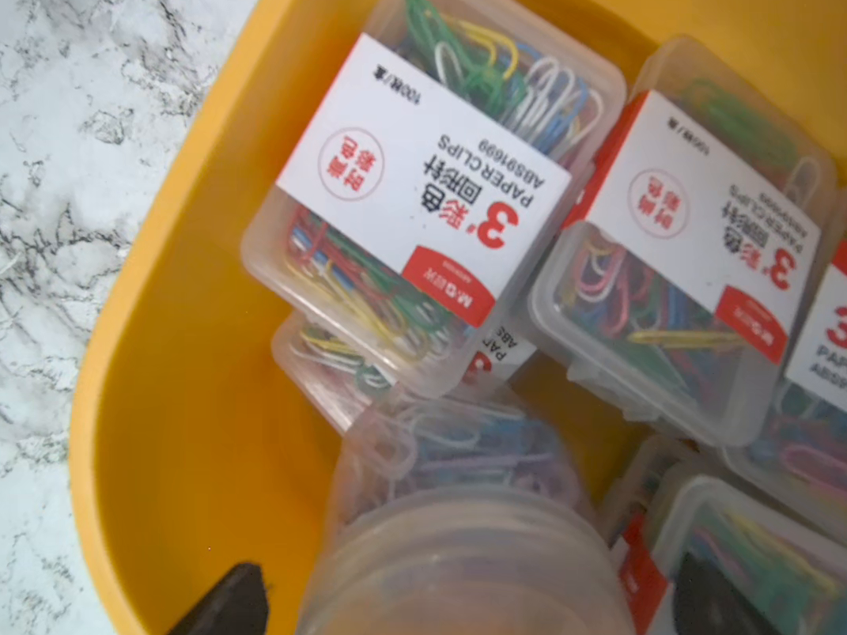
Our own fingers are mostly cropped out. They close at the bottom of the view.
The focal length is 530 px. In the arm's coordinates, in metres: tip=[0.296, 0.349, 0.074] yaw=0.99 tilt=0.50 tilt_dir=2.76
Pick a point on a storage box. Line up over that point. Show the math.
Storage box: at (190, 412)
Going straight down, the gripper lands at: (473, 599)
Gap right in the picture ~ -0.061 m
Gap up in the picture ~ 0.028 m
Picture right, in the arm's axes = (cos(yaw), sin(yaw)) = (cos(0.99), sin(0.99)) = (0.549, 0.836)
Picture up, in the arm's axes = (-sin(yaw), cos(yaw)) = (-0.836, 0.549)
Move = gap right * picture right + gap up * picture up = -0.061 * (0.549, 0.836) + 0.028 * (-0.836, 0.549) = (-0.057, -0.036) m
Goal = tip + move = (0.296, 0.349) + (-0.057, -0.036) = (0.239, 0.313) m
Distance to move = sqrt((-0.057)**2 + (-0.036)**2) = 0.067 m
Lined up already (within 0.02 m)? 0.067 >= 0.02, so no
